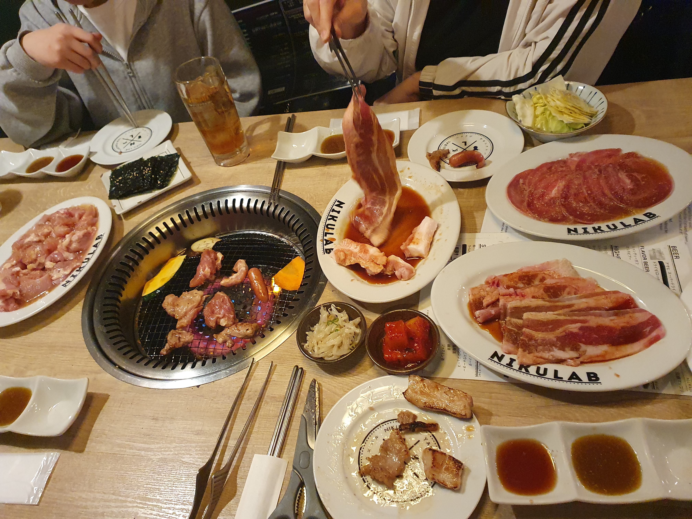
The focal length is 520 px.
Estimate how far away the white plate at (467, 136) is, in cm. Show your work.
Edge pixels: (408, 145), (524, 145)
Physical span ≈ 17.5 cm
Span in pixels = 524 - 408 = 116 px
Distance = focal length × physical span / span in pixels = 520 × 17.5 / 116 = 78.4 cm
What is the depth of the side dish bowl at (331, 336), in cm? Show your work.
Edge pixels: (296, 332), (365, 332)
Physical span ≈ 8.0 cm
Span in pixels = 365 - 296 = 69 px
Distance = focal length × physical span / span in pixels = 520 × 8.0 / 69 = 60.3 cm
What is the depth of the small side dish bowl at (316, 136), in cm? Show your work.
Edge pixels: (275, 147), (399, 135)
Physical span ≈ 20.1 cm
Span in pixels = √((399 - 275)² + (147 - 135)²) = 125 px
Distance = focal length × physical span / span in pixels = 520 × 20.1 / 125 = 83.6 cm
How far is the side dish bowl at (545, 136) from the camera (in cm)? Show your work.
Edge pixels: (519, 126), (605, 96)
Physical span ≈ 13.4 cm
Span in pixels = √((605 - 519)² + (126 - 96)²) = 91 px
Distance = focal length × physical span / span in pixels = 520 × 13.4 / 91 = 76.6 cm
